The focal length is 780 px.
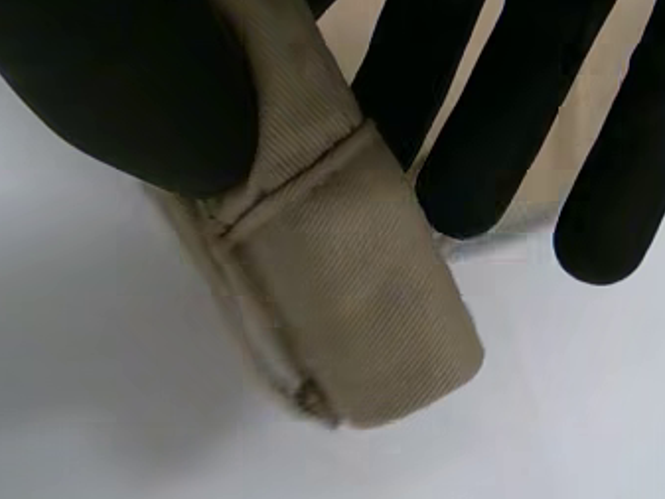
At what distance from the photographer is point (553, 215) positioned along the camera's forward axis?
1.241ft

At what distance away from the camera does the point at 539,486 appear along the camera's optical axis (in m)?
0.332

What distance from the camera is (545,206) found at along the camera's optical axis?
37.6cm

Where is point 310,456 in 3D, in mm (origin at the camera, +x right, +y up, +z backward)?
(-8, -74, -277)

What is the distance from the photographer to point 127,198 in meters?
0.264

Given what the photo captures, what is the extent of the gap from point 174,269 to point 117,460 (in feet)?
0.213

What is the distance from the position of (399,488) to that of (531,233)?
0.460 ft

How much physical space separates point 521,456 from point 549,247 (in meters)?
0.101

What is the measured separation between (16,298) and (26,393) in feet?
0.094

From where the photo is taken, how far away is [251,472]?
0.866 feet

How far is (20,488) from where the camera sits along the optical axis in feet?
0.740

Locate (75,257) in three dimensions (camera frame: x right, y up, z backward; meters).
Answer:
(-0.082, -0.003, -0.251)

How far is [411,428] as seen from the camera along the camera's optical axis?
0.304 metres

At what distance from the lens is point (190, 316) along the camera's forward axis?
266 mm

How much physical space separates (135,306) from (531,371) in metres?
0.181

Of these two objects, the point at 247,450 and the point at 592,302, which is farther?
the point at 592,302

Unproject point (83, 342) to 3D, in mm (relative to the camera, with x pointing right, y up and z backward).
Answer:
(-77, -29, -245)

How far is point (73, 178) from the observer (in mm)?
257

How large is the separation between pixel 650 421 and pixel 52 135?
0.304 metres
